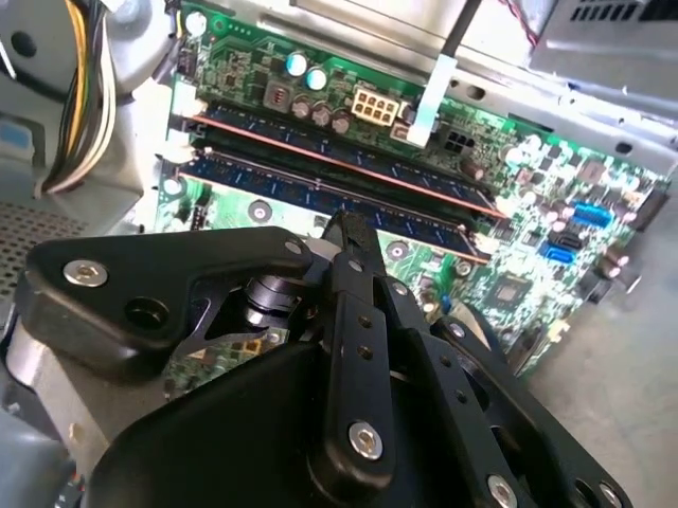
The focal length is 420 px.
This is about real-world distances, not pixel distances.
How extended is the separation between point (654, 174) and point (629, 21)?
0.345ft

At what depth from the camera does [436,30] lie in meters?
0.19

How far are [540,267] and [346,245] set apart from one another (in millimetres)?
150

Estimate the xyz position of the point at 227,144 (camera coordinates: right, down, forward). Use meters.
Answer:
(-0.050, -0.049, 0.188)

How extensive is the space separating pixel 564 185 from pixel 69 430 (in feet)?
0.73

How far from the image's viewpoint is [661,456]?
18.6 centimetres

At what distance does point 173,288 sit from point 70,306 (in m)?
0.02

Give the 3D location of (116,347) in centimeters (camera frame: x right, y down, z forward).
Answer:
(-3.3, 1.4, 6.2)

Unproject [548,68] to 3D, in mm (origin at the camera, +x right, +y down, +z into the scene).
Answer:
(89, -79, 176)

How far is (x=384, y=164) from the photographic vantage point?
18.3cm

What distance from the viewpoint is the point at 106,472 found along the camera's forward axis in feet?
0.16

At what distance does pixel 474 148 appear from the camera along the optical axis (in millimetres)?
198

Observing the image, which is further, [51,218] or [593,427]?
[593,427]

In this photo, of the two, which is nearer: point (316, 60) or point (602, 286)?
point (316, 60)

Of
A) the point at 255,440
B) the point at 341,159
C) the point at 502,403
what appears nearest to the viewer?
the point at 255,440

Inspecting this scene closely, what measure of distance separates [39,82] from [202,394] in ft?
0.63

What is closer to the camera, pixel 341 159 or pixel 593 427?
pixel 341 159

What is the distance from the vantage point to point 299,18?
0.586 ft

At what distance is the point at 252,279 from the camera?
0.10 m

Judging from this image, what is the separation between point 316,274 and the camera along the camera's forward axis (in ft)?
0.37

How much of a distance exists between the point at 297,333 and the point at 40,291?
0.06 meters

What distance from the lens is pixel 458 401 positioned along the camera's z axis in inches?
3.11

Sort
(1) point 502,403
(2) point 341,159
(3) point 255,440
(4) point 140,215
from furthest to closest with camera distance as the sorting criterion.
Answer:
(4) point 140,215 > (2) point 341,159 > (1) point 502,403 > (3) point 255,440
